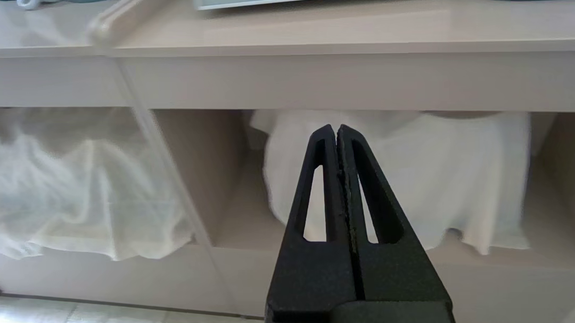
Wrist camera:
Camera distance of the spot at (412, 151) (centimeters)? approximately 62.8 centimetres
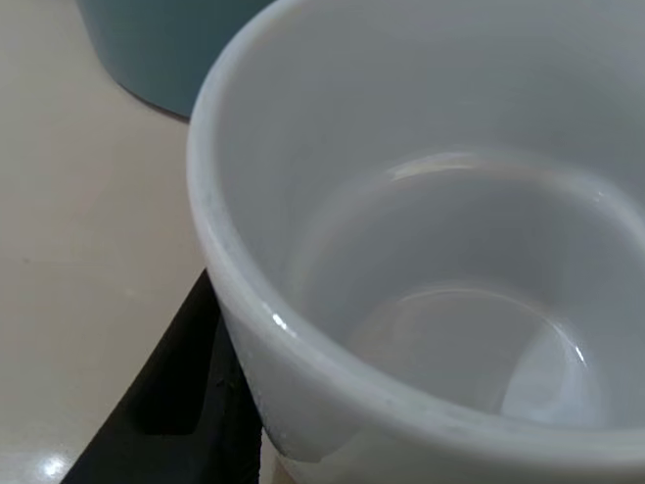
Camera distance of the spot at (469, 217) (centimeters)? approximately 13.6 centimetres
